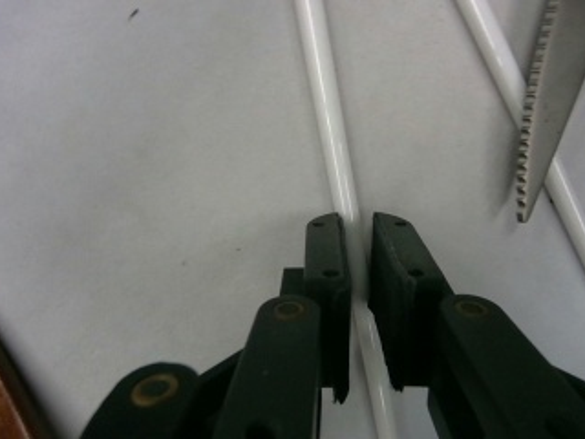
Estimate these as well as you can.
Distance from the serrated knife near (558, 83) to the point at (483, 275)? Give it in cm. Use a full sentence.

The point at (483, 275) and the serrated knife near (558, 83) are 5.4 cm apart.

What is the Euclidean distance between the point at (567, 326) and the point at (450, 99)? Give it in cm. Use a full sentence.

Measured in 3D, the distance from the point at (567, 326) to the point at (450, 99) is 7.4 cm.

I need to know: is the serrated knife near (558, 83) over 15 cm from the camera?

No

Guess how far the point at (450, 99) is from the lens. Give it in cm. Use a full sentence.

Relative to the camera, the point at (450, 99) sits at a depth of 10.7 cm.

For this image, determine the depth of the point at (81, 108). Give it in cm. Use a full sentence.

The point at (81, 108) is at a depth of 11.0 cm.

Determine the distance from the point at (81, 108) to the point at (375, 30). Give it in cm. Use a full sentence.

A straight line from the point at (81, 108) to the point at (375, 30) would be 8.2 cm long.

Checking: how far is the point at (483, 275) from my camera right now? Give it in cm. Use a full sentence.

Judging by eye, the point at (483, 275) is 10.9 cm from the camera.

